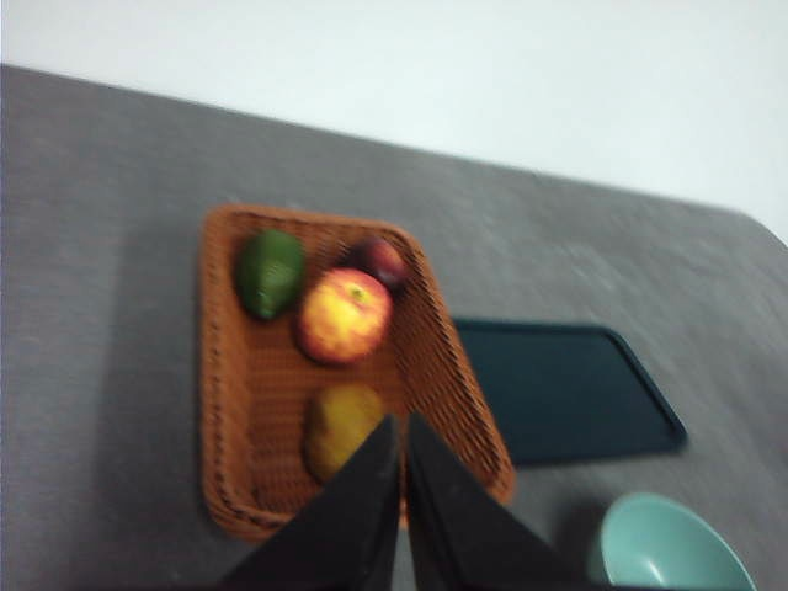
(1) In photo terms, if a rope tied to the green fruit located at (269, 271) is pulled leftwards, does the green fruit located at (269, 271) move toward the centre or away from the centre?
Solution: Away from the centre
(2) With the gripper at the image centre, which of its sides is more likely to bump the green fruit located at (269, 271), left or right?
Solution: Left
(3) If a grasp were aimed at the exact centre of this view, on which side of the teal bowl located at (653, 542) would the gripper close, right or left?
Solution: Left
